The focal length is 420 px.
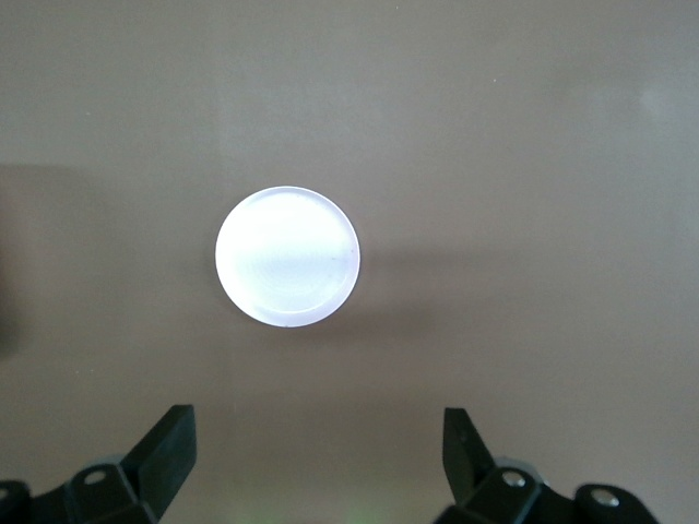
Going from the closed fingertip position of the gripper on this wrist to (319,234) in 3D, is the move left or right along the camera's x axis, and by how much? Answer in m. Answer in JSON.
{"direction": "left", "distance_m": 0.032}

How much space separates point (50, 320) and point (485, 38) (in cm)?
67.8

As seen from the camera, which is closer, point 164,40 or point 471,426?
point 471,426

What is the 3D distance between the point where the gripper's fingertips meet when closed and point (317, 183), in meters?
0.419

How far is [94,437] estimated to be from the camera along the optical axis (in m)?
0.605

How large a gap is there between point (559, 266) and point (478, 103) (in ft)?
0.821

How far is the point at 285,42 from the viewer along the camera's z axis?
51.2 cm

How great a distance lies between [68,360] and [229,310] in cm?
23.8

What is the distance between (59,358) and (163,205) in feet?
0.866

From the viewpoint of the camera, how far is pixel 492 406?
624mm

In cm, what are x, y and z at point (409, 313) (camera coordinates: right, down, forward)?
(7.9, 6.9, 58.9)

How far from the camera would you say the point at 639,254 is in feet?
1.930

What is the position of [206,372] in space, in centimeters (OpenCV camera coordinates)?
(-20.4, 15.3, 59.3)

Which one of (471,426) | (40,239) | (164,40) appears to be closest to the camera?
(471,426)

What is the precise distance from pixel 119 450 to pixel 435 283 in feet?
1.695

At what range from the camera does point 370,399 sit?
2.009 ft

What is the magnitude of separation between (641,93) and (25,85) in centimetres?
77.3

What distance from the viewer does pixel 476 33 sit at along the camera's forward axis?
1.709 feet

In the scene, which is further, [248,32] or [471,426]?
[248,32]

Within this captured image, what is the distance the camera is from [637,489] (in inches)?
26.11

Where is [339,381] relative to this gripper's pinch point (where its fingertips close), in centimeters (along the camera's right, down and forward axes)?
(-0.8, 10.8, 44.1)

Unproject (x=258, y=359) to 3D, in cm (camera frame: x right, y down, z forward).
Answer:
(-13.2, 13.4, 59.3)

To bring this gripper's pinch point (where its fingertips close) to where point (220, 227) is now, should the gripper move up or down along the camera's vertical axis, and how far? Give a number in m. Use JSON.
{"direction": "up", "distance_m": 0.108}

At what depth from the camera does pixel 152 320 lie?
574 mm

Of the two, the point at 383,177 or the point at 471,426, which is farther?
the point at 383,177

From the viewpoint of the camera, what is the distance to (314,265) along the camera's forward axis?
0.565m

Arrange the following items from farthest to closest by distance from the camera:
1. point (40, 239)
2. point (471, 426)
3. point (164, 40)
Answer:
point (40, 239), point (164, 40), point (471, 426)
